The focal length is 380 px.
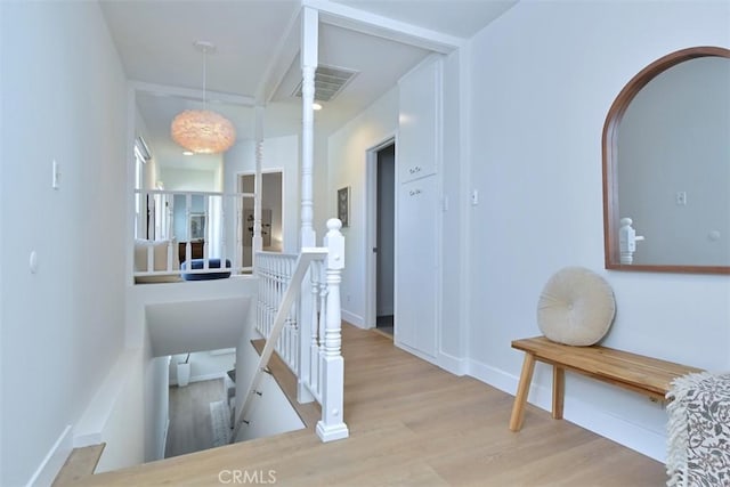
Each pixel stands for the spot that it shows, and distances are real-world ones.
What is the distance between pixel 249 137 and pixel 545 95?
18.0 feet

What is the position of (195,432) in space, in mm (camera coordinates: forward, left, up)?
(6383, 2834, -3168)

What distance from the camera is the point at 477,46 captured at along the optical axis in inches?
113

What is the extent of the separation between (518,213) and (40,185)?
2.51 m

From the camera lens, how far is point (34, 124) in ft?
4.88

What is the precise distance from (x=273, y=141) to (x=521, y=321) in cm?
447

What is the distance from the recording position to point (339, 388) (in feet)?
6.39

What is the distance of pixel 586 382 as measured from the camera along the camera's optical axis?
2.07m

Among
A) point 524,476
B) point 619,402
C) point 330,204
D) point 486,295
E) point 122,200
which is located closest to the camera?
point 524,476

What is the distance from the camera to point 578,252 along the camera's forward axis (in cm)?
212

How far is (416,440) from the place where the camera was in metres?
1.90

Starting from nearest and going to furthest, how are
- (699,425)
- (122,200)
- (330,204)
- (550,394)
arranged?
(699,425), (550,394), (122,200), (330,204)

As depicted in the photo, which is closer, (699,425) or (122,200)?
(699,425)

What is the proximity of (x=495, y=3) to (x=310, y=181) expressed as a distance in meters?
1.71

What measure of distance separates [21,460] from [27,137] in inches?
45.7

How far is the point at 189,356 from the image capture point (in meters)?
9.02

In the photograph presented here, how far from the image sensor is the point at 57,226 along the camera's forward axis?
1.75m

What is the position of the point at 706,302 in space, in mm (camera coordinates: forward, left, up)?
(1607, -1439, -250)

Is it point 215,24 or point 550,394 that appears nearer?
point 550,394

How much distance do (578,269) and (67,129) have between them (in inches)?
107

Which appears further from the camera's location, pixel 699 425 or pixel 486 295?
pixel 486 295

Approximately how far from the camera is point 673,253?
1.75m

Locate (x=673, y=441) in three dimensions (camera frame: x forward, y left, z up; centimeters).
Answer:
(131, -106, -68)
